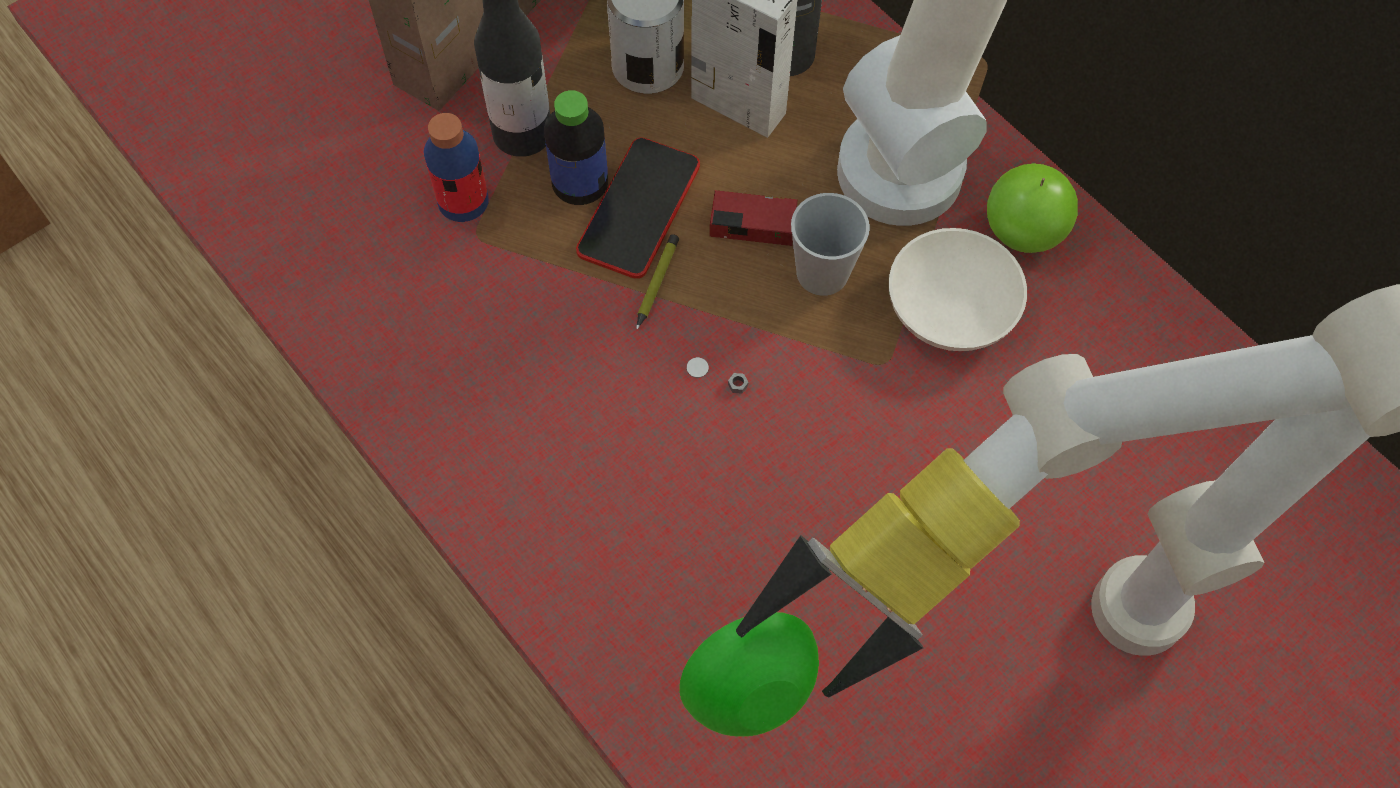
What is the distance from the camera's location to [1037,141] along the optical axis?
1.981 metres

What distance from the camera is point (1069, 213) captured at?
1.335 metres

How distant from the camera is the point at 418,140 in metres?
1.440

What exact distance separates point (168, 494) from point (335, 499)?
10.37 inches

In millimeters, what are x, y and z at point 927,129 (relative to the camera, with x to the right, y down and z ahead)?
(200, -233, 1273)

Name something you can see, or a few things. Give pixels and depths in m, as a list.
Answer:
- bowl (957,289): 1.365 m
- can (646,43): 1.392 m

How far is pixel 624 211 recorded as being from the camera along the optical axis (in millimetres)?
1395

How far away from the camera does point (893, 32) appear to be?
59.21 inches

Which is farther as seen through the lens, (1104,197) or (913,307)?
(1104,197)

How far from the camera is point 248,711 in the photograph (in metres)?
2.130

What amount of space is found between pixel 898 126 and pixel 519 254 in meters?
0.377

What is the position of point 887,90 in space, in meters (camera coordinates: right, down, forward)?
(0.168, -0.272, 1.296)

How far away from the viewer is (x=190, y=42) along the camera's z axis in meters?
1.491

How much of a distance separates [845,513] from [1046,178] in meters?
0.365

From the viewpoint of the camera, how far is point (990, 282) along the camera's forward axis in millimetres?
1364

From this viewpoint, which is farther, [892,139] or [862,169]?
[862,169]

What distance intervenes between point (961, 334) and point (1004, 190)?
13.9cm

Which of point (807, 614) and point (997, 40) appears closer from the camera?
point (807, 614)
